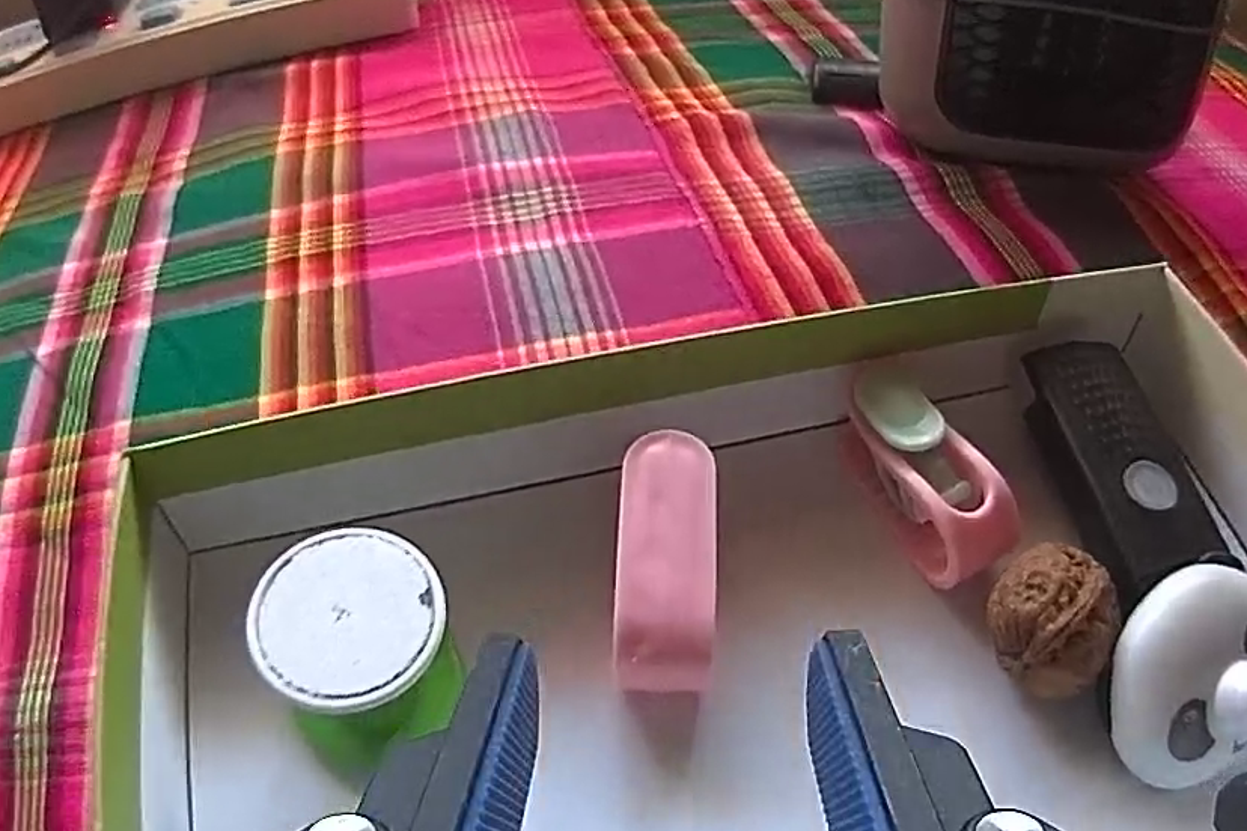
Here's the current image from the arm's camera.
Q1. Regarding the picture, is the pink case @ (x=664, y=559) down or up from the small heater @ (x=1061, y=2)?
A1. down

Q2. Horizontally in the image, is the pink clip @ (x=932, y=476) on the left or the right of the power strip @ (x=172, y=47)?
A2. right

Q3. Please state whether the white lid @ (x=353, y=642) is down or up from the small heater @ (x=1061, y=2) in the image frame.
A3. down

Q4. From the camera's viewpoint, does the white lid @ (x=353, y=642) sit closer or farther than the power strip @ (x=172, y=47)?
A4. closer

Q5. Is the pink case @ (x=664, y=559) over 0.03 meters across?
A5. no

